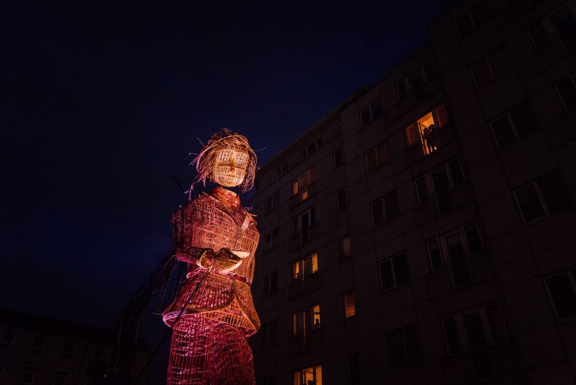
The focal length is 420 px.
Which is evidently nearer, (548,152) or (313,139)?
(548,152)

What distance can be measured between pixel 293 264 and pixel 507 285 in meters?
12.6

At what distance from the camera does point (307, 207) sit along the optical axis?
2425 cm

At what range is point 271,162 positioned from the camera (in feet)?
100

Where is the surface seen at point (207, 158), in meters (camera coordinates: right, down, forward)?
(-2.39, -1.01, 12.55)

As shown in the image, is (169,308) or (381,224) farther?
(381,224)

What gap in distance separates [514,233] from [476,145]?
3.66 metres

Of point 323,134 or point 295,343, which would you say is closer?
point 295,343

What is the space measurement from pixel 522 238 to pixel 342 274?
8.67 m

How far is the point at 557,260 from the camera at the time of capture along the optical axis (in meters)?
11.9

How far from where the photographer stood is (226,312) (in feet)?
33.1

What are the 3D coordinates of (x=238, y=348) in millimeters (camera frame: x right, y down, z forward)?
(-1186, 3761, 10156)

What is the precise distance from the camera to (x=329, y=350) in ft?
61.2

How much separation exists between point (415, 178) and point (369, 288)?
16.4ft

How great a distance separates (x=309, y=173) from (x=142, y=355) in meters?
31.5

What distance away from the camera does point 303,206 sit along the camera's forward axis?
968 inches

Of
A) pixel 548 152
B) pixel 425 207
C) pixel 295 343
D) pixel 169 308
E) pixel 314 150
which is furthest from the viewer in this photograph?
pixel 314 150

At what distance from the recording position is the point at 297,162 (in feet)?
89.9

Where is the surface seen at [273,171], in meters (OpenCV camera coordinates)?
(-1.08, -1.53, 30.58)

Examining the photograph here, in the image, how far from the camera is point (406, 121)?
63.6 feet

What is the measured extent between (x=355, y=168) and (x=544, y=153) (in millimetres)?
9208

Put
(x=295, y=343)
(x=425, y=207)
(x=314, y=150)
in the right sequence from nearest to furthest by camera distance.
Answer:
(x=425, y=207)
(x=295, y=343)
(x=314, y=150)

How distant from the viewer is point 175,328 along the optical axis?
9914 mm
